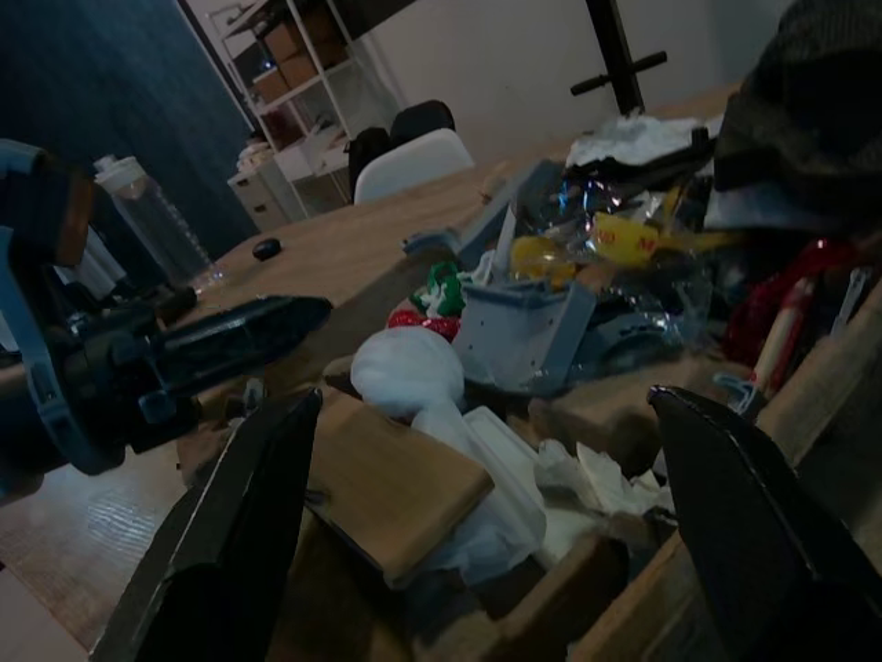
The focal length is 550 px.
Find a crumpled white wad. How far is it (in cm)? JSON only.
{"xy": [408, 373], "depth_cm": 20.6}
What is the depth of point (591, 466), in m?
0.16
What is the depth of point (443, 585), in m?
0.15
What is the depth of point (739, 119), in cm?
19.8
